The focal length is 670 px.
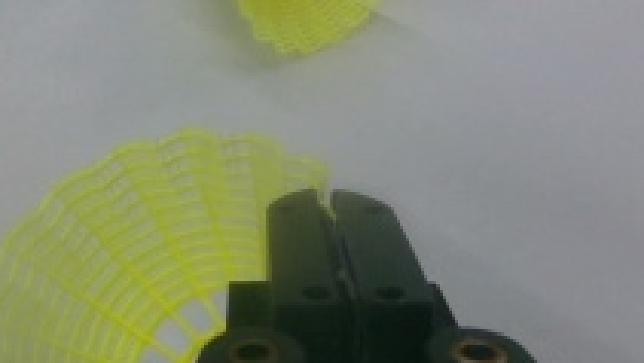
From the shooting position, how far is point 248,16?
0.774 ft

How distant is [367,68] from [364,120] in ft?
0.083

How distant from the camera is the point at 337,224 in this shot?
0.107m

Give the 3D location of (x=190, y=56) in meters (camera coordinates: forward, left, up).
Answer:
(0.245, 0.049, 0.047)

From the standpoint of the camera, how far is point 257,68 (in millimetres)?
241

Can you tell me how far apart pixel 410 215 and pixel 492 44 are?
8.5 centimetres

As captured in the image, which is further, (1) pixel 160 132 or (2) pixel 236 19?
(2) pixel 236 19

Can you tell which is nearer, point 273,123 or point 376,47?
point 273,123

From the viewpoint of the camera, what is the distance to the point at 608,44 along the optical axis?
24.9cm

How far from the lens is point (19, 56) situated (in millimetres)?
245

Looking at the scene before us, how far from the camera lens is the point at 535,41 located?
250mm

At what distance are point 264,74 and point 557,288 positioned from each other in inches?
4.75

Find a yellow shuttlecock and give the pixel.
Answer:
(111, 297)

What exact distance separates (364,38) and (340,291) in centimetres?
18.0

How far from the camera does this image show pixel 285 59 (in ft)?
0.800

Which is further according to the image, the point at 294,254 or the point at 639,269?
the point at 639,269

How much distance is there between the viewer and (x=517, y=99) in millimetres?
231

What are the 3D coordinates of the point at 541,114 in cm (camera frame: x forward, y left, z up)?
(22.7, -7.2, 2.2)
